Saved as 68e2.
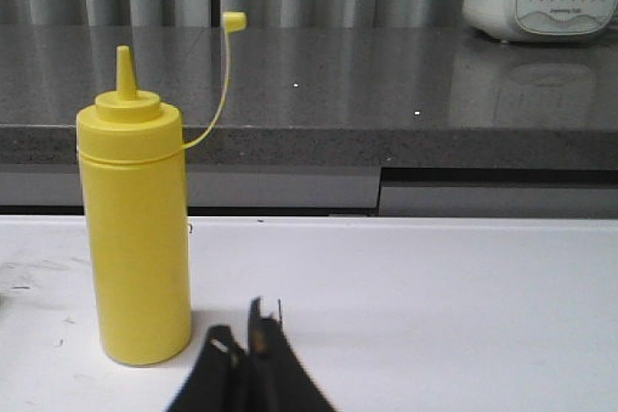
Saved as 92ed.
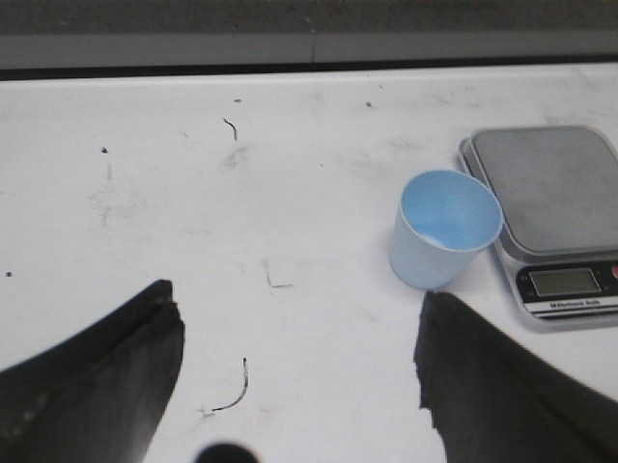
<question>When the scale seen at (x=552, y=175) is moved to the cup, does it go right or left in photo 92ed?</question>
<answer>left</answer>
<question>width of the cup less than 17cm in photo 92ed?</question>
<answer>yes</answer>
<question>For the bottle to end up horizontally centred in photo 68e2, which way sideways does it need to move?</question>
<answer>right</answer>
